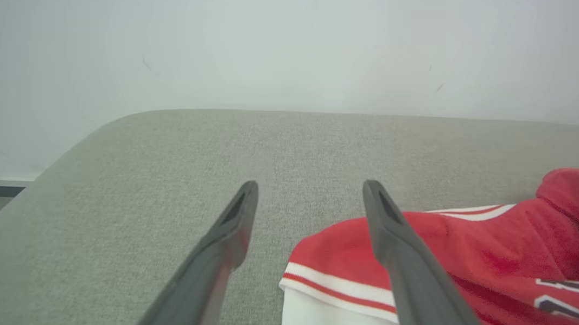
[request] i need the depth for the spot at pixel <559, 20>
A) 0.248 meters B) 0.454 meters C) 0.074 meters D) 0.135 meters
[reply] B
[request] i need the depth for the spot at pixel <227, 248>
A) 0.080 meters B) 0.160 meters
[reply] A
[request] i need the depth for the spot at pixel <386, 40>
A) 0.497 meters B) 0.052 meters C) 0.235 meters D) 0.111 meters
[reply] A
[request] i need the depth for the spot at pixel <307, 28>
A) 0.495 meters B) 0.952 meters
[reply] A
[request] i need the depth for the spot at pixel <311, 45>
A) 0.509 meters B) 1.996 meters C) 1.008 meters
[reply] A
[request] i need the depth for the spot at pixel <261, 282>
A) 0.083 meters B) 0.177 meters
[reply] B
